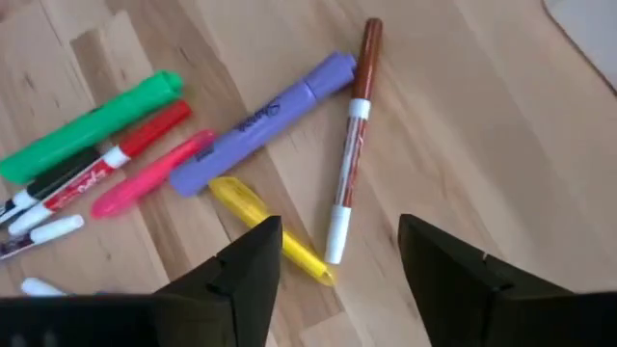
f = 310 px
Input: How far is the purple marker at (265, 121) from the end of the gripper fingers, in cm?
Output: 8.5 centimeters
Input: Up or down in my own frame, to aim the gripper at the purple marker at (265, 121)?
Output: up
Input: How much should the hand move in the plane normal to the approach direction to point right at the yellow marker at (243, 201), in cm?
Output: left 5.0 centimeters and down 2.1 centimeters
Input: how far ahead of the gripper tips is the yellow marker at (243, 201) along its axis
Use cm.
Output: 6.4 centimeters
